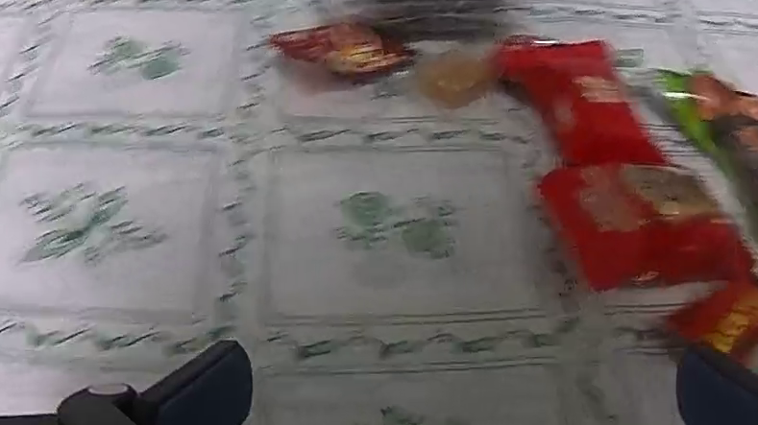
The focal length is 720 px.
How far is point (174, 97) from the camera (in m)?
0.256
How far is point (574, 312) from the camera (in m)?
0.217
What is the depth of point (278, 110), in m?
0.260
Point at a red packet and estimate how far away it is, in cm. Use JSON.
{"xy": [630, 224], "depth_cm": 20.7}
